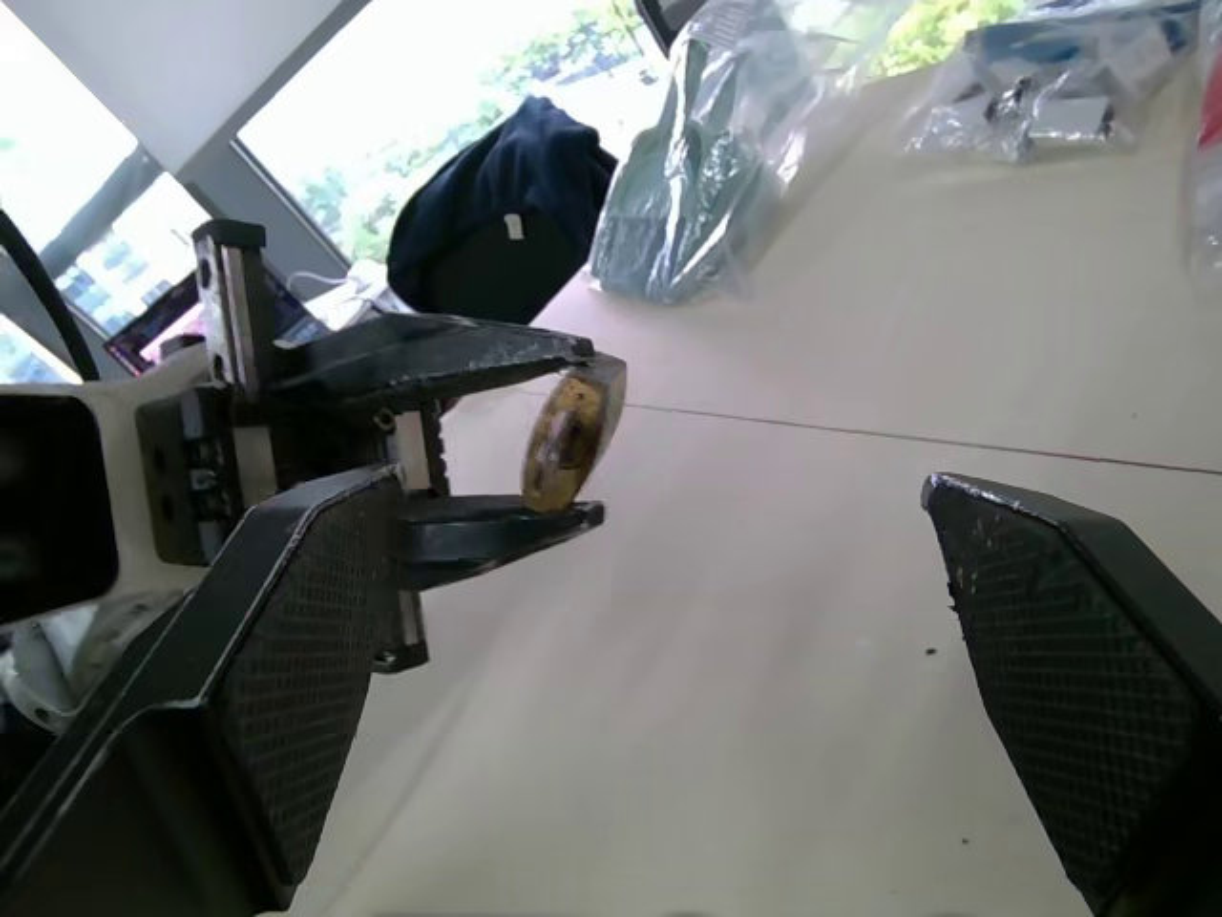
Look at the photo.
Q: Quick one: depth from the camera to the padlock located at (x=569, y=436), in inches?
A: 5.0 inches
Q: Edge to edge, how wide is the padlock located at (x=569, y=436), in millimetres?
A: 13 millimetres
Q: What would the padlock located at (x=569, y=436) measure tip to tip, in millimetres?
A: 30 millimetres
